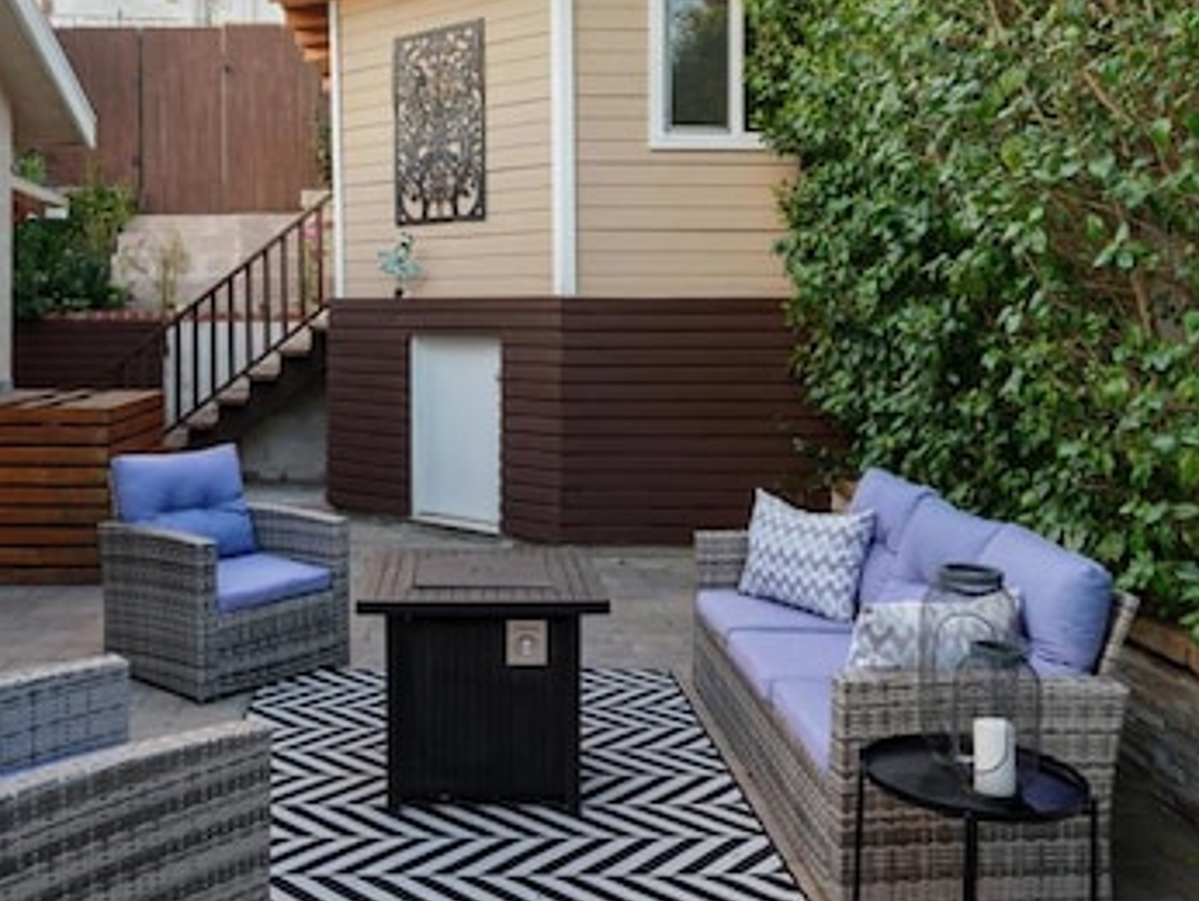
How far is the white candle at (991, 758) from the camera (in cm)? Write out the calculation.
Opposite edges: (992, 716), (995, 800)
Physical size ~ 17.5 cm
Size in pixels = sqrt((995 - 992)**2 + (800 - 716)**2) = 84 px
Focal length ~ 1390 px
Distance from the camera = focal length * physical size / size in pixels = 1390 * 17.5 / 84 = 289.6 cm
